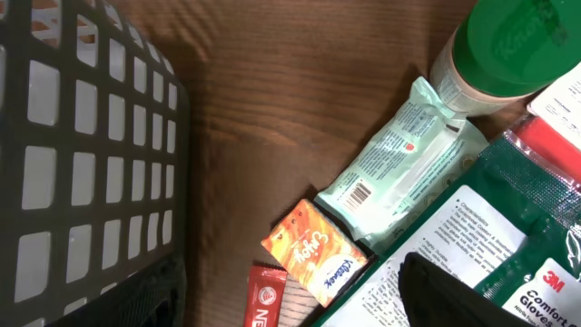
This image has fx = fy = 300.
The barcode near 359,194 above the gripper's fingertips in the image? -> yes
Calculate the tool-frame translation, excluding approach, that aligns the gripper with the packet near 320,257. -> 0.8 in to the right, then 4.0 in down
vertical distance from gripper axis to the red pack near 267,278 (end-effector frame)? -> 5.4 in down
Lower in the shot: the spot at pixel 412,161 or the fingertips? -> the fingertips
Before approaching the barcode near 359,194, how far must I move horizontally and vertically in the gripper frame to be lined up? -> 2.2 in to the right, then 2.4 in down
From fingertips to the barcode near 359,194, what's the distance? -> about 6.4 in
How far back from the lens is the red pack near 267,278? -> about 10.5 in
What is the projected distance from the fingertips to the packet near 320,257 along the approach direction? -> about 4.3 in
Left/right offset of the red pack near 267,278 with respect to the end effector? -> 1.0 in to the left
